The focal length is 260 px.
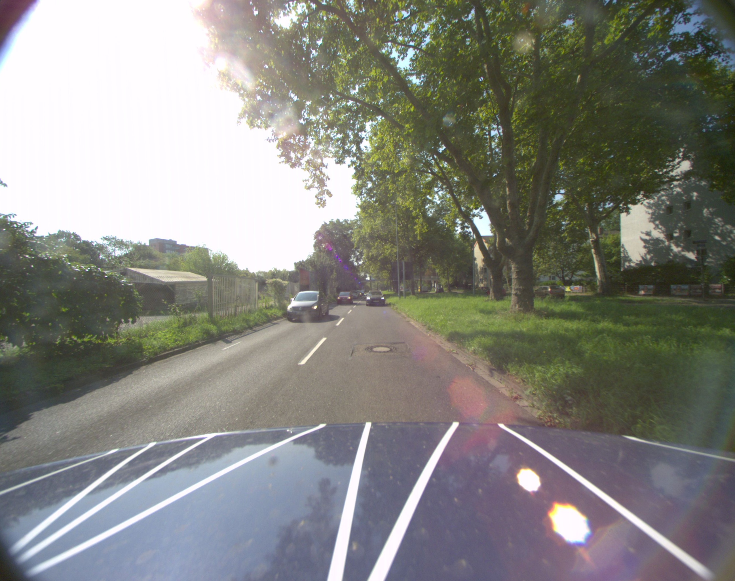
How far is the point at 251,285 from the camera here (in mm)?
13862

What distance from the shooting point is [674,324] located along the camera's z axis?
730 cm

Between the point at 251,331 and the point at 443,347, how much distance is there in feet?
25.9

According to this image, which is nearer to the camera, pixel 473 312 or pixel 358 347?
pixel 358 347

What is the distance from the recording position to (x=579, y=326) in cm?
814

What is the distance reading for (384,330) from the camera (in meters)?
12.1

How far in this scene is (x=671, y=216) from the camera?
87.7 feet

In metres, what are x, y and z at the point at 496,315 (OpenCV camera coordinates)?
(6.15, 1.05, 12.48)

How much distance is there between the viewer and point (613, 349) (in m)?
5.10

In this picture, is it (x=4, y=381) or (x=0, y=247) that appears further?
(x=0, y=247)

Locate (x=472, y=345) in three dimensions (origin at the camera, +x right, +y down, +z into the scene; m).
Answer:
(2.73, 1.36, 6.78)

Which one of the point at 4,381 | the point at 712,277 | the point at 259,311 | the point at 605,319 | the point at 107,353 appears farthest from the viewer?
the point at 712,277

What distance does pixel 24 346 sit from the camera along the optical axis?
15.2 ft

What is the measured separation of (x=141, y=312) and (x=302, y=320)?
668 cm

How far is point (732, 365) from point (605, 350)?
1509mm

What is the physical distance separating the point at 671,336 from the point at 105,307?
13534 mm

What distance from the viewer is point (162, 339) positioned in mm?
7606

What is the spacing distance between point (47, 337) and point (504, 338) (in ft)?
33.8

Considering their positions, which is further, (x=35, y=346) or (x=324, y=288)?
(x=324, y=288)

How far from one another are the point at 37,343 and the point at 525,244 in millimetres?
11747

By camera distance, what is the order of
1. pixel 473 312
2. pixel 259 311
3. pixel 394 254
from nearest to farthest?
1. pixel 473 312
2. pixel 259 311
3. pixel 394 254

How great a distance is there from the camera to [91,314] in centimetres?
573

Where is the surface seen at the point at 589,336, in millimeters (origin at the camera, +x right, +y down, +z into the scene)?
(5776, 1123, 6768)
